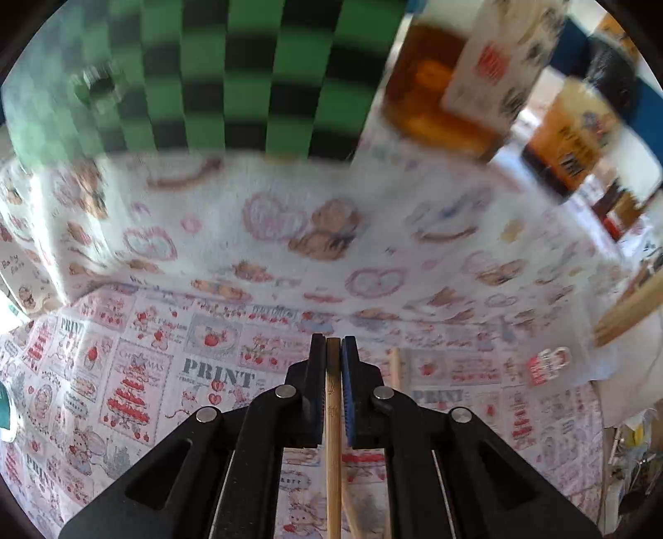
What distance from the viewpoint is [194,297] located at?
0.615 feet

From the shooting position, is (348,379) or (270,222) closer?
(348,379)

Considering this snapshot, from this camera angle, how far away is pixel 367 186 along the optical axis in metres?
0.101

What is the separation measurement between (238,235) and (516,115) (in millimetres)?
158

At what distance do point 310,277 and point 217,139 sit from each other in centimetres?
9.4

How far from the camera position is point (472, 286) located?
169 millimetres

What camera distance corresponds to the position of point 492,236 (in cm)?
12.7

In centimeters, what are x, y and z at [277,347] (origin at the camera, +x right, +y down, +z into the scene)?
(-4.0, 5.3, 18.4)

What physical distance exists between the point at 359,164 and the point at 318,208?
27mm

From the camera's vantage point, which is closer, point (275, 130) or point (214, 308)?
point (275, 130)

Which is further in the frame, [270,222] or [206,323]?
[206,323]

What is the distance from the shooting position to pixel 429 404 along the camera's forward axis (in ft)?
0.586

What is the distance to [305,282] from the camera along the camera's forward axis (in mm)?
150

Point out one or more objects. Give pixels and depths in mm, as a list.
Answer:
- wooden chopstick [332, 435]: 112 mm
- box [232, 75]: 48 mm

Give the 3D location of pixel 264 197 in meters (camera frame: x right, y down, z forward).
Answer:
(-0.028, -0.033, 0.102)

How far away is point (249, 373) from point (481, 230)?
177 mm

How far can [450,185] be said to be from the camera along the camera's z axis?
103 millimetres

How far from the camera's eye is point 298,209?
0.108m
